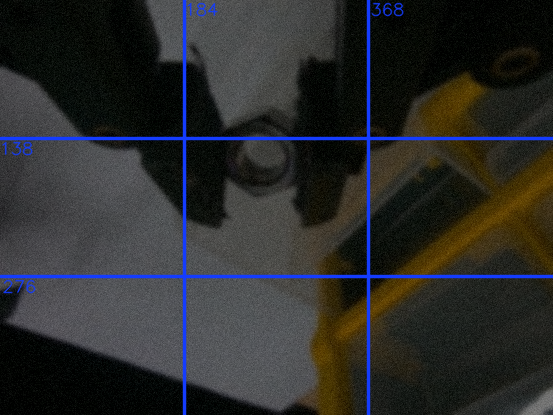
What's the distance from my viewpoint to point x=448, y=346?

162 mm

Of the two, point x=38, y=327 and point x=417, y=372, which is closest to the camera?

point x=417, y=372

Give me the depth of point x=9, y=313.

259 mm

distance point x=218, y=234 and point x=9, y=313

159 mm

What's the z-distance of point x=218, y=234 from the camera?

222 mm

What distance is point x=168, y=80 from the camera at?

78 mm

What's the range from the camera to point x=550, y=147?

154 mm

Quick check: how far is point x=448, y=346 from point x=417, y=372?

20 mm

